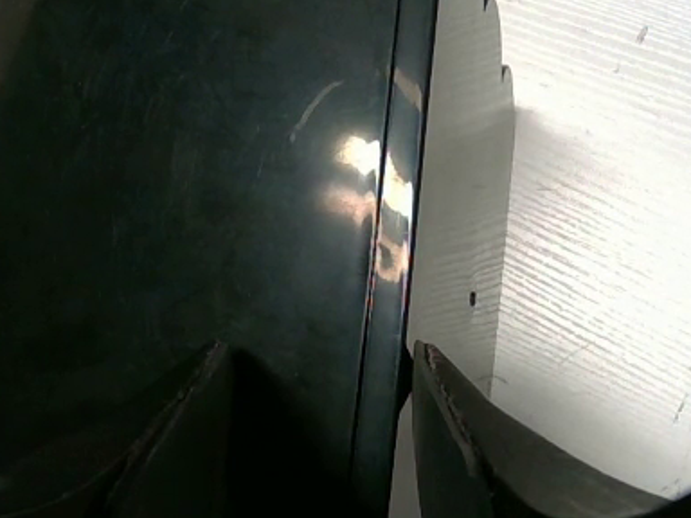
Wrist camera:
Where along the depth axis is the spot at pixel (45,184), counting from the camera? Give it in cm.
The spot at pixel (45,184) sits about 16.8 cm away.
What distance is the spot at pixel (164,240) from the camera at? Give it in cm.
Close to 15.5 cm.
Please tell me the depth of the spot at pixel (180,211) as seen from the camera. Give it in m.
I'd estimate 0.155 m.
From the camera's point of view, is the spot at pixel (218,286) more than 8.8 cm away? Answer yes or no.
Yes
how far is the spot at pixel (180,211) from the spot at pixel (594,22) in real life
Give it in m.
Estimated: 0.237 m.
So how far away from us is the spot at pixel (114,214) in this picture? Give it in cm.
Estimated at 16.1 cm.
